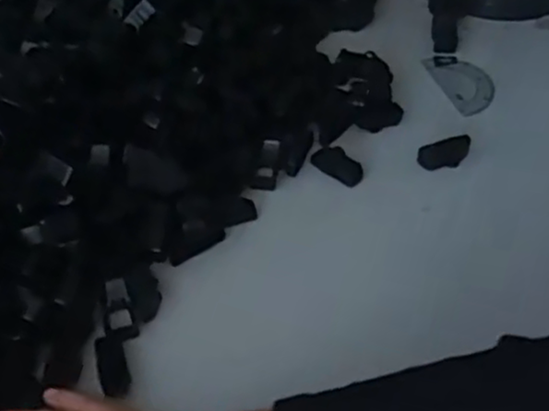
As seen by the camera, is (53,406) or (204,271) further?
(204,271)

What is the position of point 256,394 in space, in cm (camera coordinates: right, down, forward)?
(-1.1, 12.3, 48.2)

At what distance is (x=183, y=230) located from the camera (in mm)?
544

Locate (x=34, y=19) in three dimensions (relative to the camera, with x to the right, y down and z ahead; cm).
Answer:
(-21.2, -16.4, 64.3)

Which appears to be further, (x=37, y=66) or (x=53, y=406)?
(x=37, y=66)

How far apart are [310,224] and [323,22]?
261mm

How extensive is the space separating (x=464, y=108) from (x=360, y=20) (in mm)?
163

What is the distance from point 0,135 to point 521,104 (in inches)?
17.71

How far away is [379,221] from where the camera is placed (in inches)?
23.08

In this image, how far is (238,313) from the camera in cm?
52.5

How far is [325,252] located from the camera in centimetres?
56.8

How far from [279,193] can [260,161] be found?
3.2 centimetres

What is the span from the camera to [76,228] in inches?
21.04

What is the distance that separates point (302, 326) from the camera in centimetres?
52.6

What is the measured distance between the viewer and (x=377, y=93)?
66.7cm

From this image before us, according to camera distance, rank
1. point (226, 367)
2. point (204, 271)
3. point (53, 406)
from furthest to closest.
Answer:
point (204, 271), point (226, 367), point (53, 406)

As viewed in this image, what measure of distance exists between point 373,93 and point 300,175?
117mm

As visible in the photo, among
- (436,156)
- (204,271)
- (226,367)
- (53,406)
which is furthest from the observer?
(436,156)

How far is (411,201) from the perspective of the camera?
1.958 feet

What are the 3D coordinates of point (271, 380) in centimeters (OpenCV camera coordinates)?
(-0.2, 11.6, 49.1)

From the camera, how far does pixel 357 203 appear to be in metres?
0.60

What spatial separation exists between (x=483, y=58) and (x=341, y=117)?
0.555ft

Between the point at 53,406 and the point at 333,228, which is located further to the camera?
the point at 333,228
